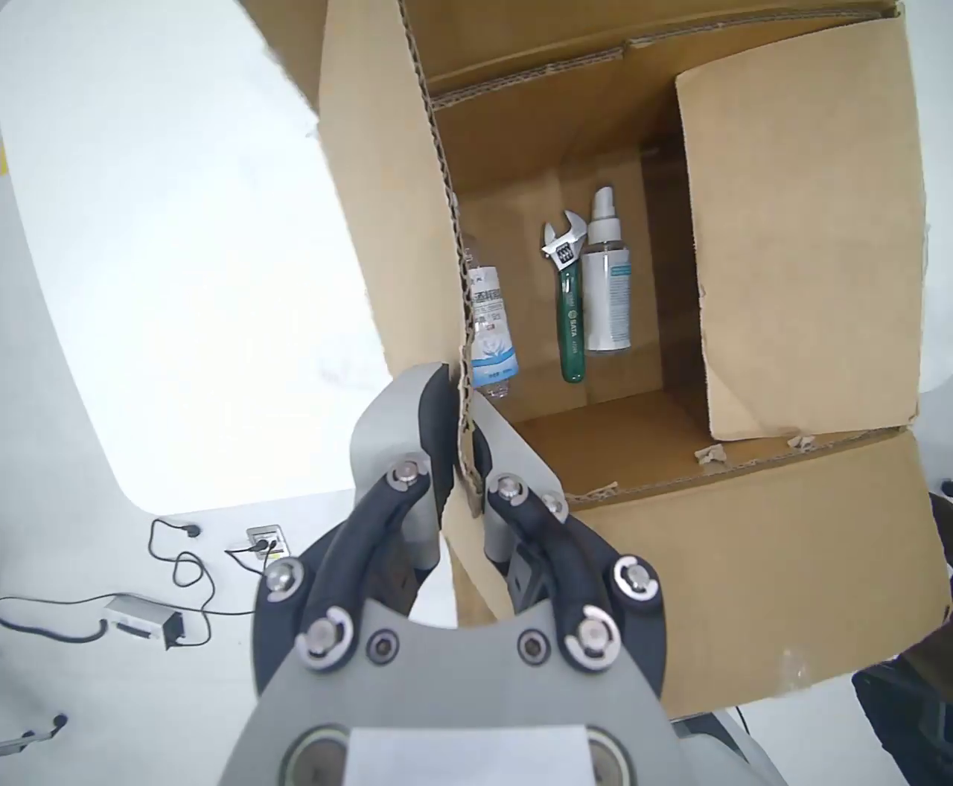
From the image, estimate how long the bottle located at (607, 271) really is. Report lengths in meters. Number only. 0.134
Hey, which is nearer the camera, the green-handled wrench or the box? box
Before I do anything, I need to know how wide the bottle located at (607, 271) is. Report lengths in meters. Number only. 0.039
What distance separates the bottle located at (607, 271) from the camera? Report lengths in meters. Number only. 0.290
